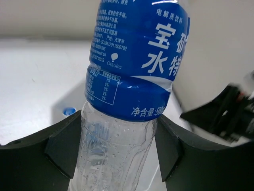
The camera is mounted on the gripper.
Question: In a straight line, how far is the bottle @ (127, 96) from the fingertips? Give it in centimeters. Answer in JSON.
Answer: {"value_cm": 5.9}

